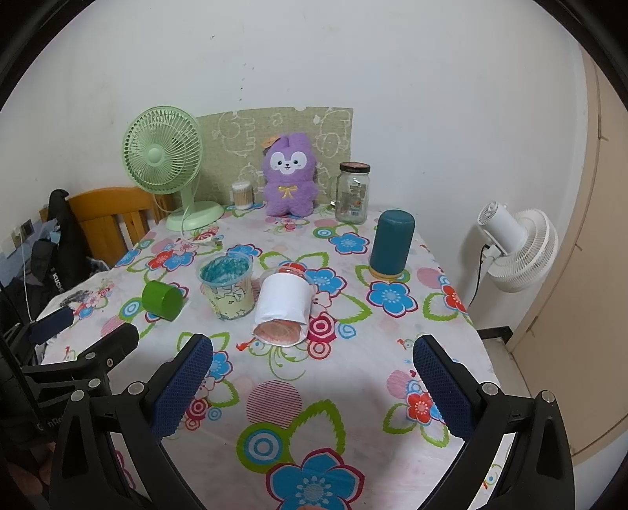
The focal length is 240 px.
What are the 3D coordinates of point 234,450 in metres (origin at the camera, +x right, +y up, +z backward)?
(-0.075, -0.177, -0.176)

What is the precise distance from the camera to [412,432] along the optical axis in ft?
0.624

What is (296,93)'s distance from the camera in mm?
522

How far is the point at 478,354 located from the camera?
260mm

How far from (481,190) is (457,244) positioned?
0.222m

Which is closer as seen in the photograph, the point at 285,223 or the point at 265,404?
the point at 265,404

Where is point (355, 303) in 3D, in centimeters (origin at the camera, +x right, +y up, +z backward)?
(6.5, -5.3, -35.2)

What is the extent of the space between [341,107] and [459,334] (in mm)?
599

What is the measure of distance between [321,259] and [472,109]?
2.169 feet

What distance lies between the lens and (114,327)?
0.944ft

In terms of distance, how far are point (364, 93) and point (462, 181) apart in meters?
0.412

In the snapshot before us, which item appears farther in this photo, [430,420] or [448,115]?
[448,115]

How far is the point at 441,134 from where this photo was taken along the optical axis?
21.91 inches

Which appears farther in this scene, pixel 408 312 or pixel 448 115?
pixel 448 115

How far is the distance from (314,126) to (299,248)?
0.359 m

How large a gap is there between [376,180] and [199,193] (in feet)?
1.795

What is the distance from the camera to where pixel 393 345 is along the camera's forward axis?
0.287 metres

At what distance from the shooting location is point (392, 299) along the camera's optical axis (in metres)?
0.361

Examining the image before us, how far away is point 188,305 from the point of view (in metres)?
0.344

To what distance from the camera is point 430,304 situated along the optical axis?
34.7 centimetres

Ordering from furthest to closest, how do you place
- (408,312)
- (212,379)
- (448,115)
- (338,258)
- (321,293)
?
(448,115)
(338,258)
(321,293)
(408,312)
(212,379)

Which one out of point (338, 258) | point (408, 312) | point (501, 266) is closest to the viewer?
point (408, 312)

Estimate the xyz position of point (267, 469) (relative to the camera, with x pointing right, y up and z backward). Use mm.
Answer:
(-41, -187, -163)
